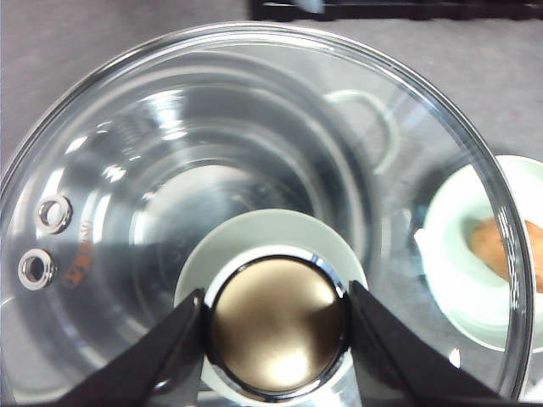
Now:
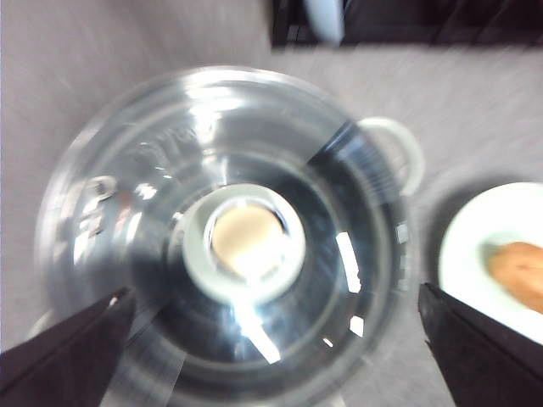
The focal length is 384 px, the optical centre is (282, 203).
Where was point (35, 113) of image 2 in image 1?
[5, 92]
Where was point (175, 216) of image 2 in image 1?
[145, 196]
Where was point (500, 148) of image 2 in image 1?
[483, 122]
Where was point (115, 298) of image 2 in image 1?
on the gripper
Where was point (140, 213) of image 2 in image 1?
[109, 195]
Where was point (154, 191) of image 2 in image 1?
[123, 172]
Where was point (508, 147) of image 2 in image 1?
[492, 121]
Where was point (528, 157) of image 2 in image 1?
[511, 130]
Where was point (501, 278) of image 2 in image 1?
[481, 253]
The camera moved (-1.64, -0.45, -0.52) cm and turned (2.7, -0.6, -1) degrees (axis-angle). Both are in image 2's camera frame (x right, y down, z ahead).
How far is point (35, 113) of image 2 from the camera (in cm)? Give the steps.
Match in image 1: (5, 92)
Lens distortion: small
Without the rotation = (5, 92) rotated by (-2.7, 0.6, 1) degrees = (16, 107)
Parallax in x = 16 − 35 = -19 px
Pixels from centre = 16 − 282 = -266 px
Depth = (focal length × move right − pixels from centre × move ahead) / parallax = (384 × (-1.64) − (-266) × (-0.52)) / (-19) = (-629.76 − 138.32) / (-19) = -768.08 / (-19) = 40.4 cm
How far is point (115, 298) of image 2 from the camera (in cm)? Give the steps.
Match in image 1: it moves with the camera, so can't triangulate
Estimated depth ≈ 11.3 cm
